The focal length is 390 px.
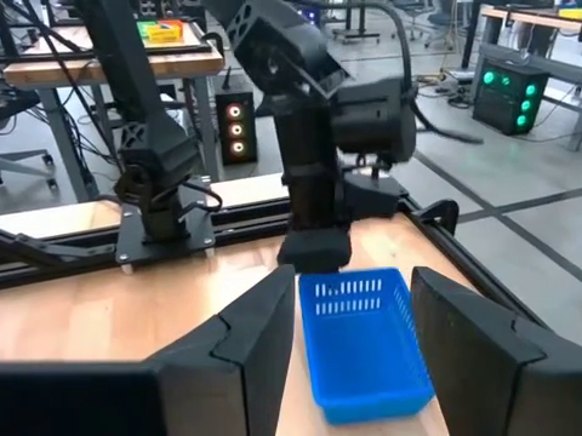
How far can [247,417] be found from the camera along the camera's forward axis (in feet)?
0.21

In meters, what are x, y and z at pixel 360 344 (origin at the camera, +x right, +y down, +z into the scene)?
(0.075, 0.135, 0.415)

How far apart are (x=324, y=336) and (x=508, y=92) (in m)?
3.31

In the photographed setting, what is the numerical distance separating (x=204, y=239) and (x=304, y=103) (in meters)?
0.26

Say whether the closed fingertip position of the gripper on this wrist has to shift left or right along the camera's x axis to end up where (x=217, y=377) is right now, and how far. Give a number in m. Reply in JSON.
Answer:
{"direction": "left", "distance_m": 0.028}

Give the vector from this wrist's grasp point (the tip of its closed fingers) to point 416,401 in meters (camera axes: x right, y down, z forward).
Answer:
(0.092, 0.143, 0.229)

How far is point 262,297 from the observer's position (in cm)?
8.4

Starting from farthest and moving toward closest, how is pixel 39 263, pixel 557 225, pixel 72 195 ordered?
pixel 72 195 → pixel 557 225 → pixel 39 263

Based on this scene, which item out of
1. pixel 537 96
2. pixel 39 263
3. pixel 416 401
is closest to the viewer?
pixel 416 401

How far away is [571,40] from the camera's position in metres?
3.17

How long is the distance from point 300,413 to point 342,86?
11.83 inches

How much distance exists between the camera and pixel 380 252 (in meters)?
0.55

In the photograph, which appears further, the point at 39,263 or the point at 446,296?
the point at 39,263

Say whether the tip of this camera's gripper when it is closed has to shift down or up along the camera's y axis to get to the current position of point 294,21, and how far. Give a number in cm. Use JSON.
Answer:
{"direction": "up", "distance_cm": 19.0}

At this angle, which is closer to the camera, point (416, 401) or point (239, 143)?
point (416, 401)

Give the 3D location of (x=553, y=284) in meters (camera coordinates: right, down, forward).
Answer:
(1.151, 0.290, 1.635)

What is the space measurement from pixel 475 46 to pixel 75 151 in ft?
15.24

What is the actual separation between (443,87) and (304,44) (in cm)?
437.3

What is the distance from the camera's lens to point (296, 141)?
379 millimetres

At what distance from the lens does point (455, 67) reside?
187.35 inches

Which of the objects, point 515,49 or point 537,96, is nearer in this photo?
point 537,96

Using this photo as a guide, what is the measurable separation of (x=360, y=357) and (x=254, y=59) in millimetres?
308

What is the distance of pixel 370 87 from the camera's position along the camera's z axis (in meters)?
0.34

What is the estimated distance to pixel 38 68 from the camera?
1559 mm

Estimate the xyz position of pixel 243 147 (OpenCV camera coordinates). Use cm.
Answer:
(-31.3, -47.3, 266.1)

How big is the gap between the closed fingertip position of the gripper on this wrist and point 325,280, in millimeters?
313

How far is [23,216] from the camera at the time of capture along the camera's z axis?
0.66 m
